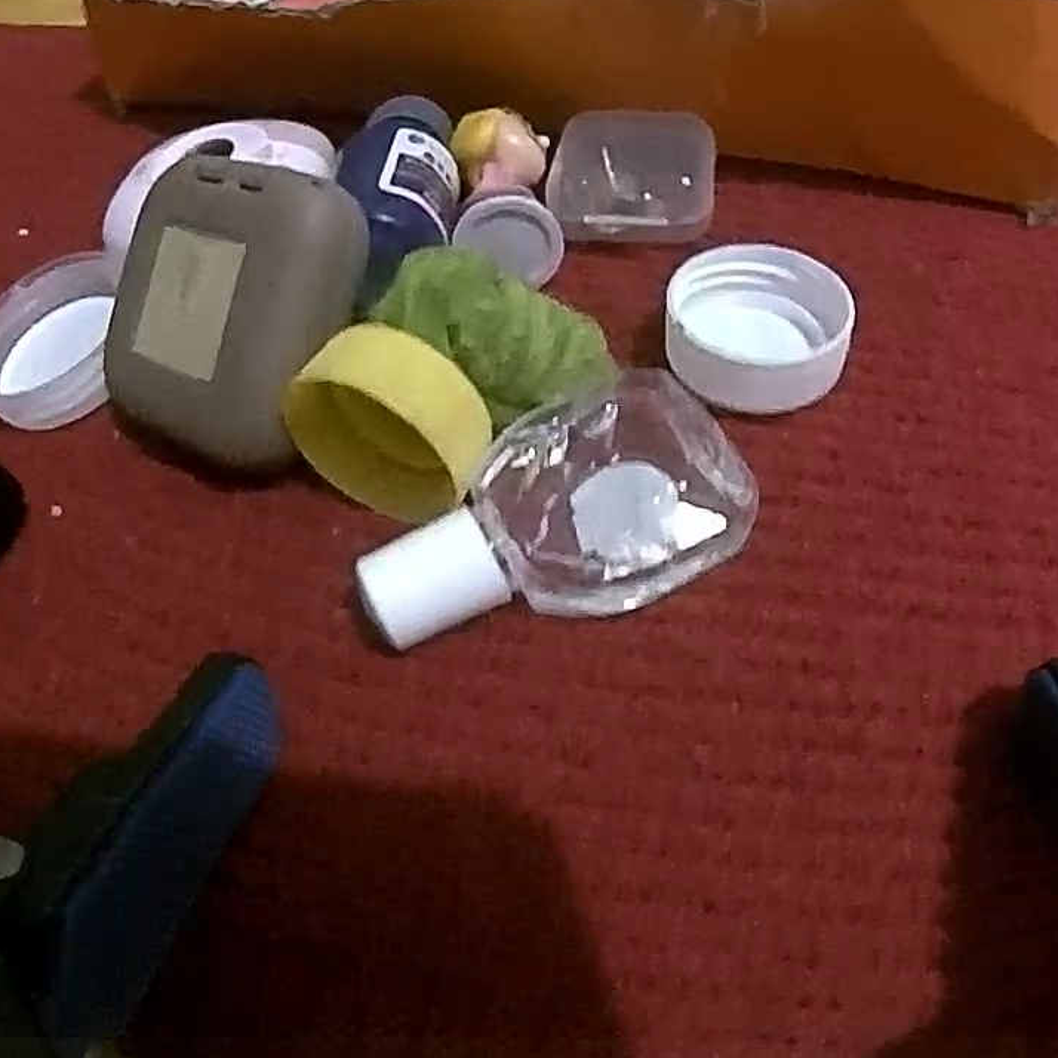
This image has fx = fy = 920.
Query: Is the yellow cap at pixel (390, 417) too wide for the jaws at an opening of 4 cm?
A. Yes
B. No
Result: B. No
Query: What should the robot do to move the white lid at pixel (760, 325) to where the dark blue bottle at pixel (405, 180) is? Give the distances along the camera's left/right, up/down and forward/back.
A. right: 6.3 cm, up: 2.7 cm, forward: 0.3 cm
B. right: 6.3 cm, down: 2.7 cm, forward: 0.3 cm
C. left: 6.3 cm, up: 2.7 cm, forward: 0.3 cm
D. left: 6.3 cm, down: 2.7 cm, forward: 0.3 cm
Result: C. left: 6.3 cm, up: 2.7 cm, forward: 0.3 cm
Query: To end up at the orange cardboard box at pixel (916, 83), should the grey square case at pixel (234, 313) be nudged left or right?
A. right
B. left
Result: A. right
